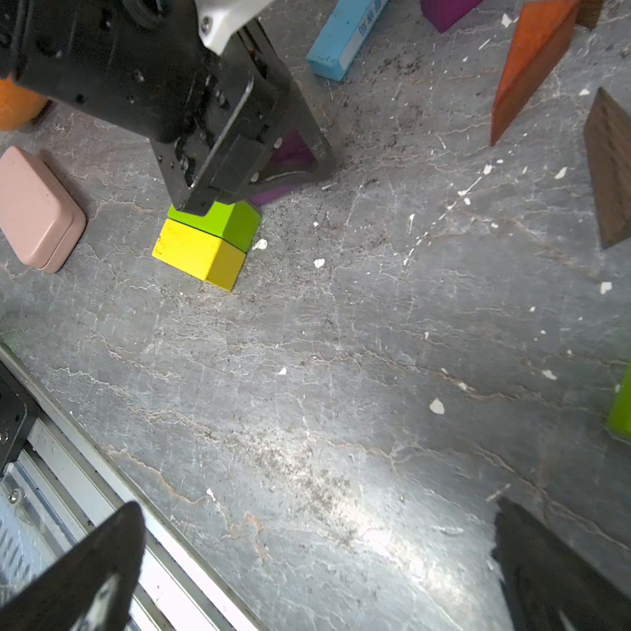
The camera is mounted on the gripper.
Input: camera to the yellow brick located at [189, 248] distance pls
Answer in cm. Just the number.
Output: 24.9
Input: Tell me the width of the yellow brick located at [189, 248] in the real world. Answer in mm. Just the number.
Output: 29
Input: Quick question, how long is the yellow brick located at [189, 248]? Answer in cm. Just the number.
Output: 6.4
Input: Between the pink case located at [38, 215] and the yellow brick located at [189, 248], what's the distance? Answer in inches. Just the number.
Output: 8.2
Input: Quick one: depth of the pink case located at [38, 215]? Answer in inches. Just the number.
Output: 13.4
